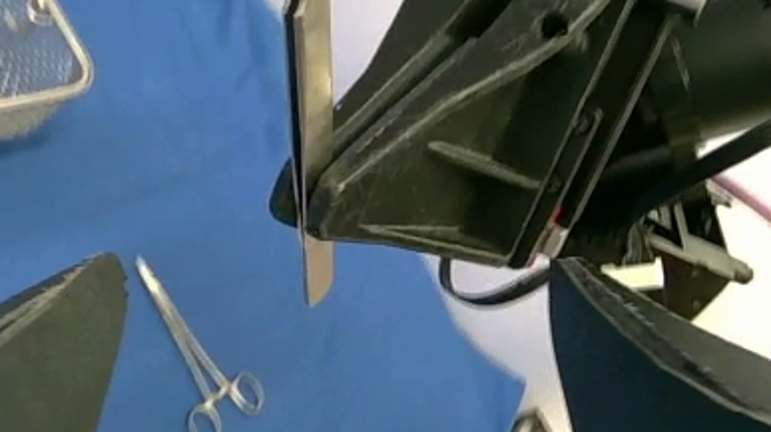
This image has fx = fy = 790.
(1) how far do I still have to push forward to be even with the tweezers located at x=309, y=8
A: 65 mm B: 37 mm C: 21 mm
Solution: C
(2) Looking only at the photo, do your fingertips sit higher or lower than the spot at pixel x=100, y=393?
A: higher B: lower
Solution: A
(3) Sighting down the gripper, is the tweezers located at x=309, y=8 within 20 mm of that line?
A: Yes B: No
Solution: B
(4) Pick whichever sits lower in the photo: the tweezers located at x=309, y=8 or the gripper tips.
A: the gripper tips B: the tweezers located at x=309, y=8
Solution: A
